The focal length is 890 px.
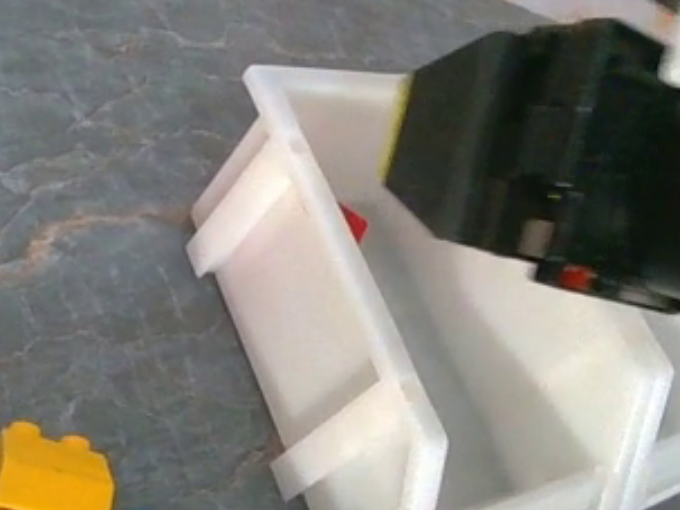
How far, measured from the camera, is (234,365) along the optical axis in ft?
1.07

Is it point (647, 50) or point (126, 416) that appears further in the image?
point (126, 416)

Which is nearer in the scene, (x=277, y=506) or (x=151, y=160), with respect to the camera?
(x=277, y=506)

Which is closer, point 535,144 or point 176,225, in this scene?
point 535,144

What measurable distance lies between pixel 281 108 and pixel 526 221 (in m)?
0.10

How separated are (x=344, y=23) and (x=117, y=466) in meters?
0.30

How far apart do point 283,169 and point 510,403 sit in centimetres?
14.7

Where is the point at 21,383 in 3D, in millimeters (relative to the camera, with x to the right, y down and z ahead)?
(-103, 41, 277)

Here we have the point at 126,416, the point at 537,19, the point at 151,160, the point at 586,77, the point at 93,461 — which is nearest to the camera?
the point at 586,77

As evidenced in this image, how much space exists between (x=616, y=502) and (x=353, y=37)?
0.919ft

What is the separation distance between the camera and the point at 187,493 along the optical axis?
288 mm

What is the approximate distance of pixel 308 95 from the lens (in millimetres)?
311

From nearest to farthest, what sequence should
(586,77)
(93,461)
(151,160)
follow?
1. (586,77)
2. (93,461)
3. (151,160)

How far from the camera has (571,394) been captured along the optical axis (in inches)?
13.65

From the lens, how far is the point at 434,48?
0.53m

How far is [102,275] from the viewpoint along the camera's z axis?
316 millimetres

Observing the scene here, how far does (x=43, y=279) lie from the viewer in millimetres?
301

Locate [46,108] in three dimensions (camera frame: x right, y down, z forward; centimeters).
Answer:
(-11.7, -5.8, 34.3)

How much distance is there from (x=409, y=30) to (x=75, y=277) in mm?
296

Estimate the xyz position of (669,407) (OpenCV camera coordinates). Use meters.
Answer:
(0.157, 0.073, 0.436)

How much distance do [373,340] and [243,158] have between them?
0.10m

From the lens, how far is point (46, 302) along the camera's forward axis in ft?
0.97

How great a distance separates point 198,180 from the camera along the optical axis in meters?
0.37
